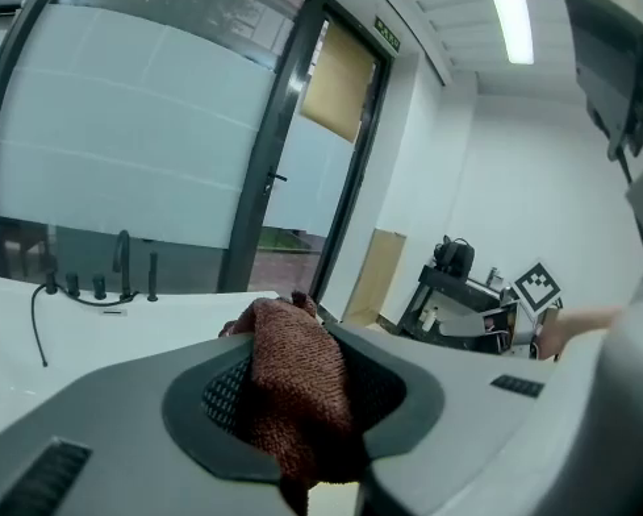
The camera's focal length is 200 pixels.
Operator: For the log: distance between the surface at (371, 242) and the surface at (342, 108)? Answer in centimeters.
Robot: That's roughly 106 centimetres.
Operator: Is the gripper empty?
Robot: No, it is holding a cloth.
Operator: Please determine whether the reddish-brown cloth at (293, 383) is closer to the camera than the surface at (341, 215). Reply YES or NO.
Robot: YES
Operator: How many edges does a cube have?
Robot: A cube has 12 edges.
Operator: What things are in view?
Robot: In view are a cloth held in a gripper, a white tub with a black faucet, a glass door, a black cart with items on it, a black-and-white marker and part of a person's arm.
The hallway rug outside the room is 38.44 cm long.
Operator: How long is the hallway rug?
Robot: 38.44 cm
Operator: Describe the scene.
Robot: A grey gripper holds a reddish-brown cloth in a white-walled room, with a white tub and black faucet to the left. Behind it are frosted glass panels and a dark-framed door with a green sign above. On the right, a black cart holds various items near a black-and-white patterned marker, and a person's bare arm is partly visible.
